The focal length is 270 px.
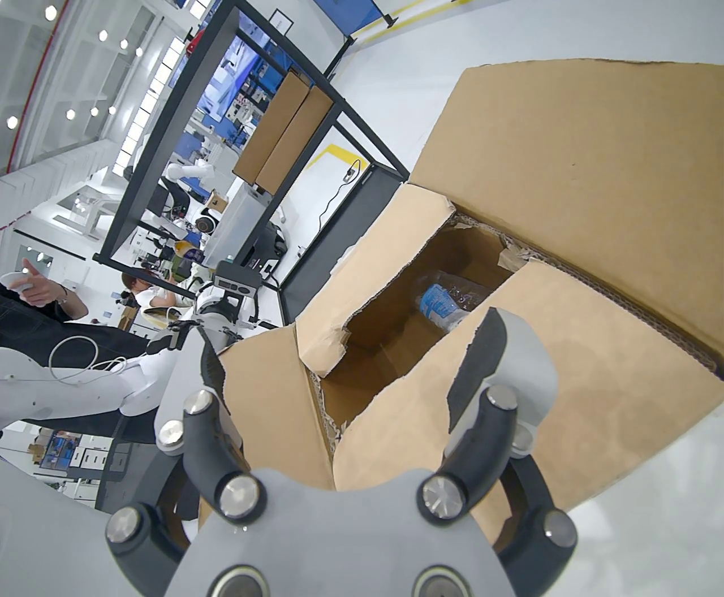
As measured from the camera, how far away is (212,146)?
3283 millimetres

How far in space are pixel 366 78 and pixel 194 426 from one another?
141.53 inches

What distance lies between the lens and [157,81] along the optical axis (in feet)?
12.801

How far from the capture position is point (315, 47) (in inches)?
137.68

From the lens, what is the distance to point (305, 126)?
75.8 centimetres

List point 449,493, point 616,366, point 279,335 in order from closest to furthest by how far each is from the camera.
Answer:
point 449,493
point 616,366
point 279,335

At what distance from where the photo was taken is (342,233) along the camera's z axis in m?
1.086

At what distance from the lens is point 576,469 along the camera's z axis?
0.125m

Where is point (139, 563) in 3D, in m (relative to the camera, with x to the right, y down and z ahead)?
(-0.045, 0.055, 0.053)

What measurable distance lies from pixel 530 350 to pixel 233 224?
880 millimetres

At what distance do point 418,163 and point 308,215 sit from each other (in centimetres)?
209.7

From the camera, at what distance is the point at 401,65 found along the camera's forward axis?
228.3 centimetres

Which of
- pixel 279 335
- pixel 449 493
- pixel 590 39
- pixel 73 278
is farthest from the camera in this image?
pixel 73 278

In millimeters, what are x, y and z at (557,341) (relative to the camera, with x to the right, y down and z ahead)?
(112, 24, 148)

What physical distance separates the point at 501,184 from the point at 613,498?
0.909 ft

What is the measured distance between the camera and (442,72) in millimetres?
1772

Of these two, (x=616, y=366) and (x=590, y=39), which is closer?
(x=616, y=366)

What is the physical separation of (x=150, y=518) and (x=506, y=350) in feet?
0.327

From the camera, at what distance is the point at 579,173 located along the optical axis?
0.524 feet

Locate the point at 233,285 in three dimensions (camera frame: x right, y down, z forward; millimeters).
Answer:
(-181, -18, 407)

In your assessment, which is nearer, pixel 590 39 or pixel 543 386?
pixel 543 386

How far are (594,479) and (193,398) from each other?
0.170m

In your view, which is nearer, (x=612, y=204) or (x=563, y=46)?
(x=612, y=204)
